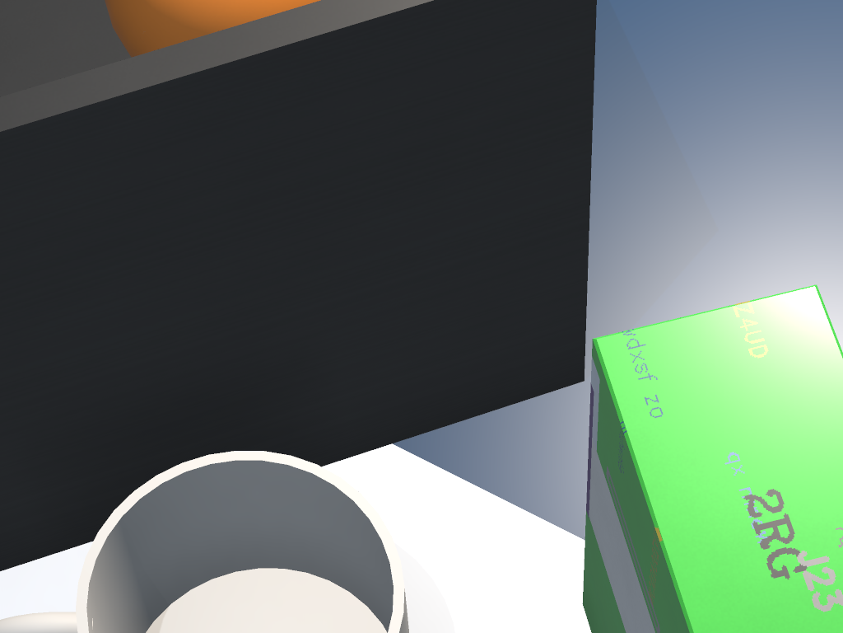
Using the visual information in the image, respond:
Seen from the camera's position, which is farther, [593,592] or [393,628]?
[593,592]

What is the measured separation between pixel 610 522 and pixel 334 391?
0.119m

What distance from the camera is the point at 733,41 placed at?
0.914m

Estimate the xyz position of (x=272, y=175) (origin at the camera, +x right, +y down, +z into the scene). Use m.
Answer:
(-0.038, -0.036, 0.695)

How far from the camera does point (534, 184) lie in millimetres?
741

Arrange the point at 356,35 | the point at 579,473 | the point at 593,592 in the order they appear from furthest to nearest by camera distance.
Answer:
the point at 579,473, the point at 593,592, the point at 356,35

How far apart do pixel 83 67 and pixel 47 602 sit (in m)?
0.195

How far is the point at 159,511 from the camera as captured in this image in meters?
0.764

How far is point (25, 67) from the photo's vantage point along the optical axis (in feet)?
3.002

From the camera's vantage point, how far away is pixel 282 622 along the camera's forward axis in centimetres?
80.9

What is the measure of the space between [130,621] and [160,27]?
176 millimetres

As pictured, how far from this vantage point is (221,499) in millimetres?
775

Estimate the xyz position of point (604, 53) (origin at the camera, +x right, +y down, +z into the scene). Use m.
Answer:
(0.062, -0.089, 0.913)

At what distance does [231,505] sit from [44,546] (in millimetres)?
75

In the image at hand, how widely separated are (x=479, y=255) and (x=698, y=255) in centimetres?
13.1

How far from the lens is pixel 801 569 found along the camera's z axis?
63.7cm

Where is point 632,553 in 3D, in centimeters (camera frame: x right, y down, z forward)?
(5.4, 6.0, 69.0)

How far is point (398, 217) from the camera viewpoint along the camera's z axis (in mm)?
732

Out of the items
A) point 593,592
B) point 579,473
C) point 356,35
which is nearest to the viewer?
point 356,35

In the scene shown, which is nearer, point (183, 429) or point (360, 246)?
point (360, 246)

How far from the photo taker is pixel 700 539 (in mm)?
642

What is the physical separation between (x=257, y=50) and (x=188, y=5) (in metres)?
0.156
